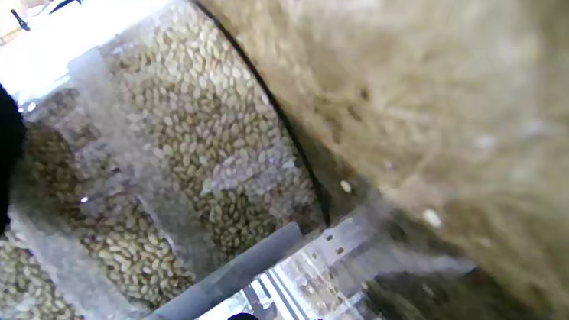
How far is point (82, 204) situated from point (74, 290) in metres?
0.019

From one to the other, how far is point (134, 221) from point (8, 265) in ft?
0.088

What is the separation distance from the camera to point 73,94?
3.20 inches

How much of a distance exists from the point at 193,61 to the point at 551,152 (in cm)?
6.5

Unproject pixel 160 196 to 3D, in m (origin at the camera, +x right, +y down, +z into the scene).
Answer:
(-0.025, 0.007, 0.081)

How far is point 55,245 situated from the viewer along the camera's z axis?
0.076 m

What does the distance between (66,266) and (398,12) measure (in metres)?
0.073

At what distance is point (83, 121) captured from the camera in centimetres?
8.0

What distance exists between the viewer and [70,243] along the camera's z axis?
0.253 ft

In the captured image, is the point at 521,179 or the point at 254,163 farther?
the point at 254,163

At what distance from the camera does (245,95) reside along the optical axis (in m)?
0.085

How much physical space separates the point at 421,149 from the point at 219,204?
4.3 cm

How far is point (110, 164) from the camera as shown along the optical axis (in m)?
0.079

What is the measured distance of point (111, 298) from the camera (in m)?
0.081

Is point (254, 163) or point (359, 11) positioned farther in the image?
point (254, 163)

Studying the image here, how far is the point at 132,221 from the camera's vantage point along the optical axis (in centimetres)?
8.0

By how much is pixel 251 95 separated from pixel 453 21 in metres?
0.050

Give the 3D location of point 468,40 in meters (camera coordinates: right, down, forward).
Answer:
(0.016, -0.010, 0.040)

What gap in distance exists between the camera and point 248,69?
3.43 inches

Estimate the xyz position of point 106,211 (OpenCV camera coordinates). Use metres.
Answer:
(-0.035, 0.010, 0.078)
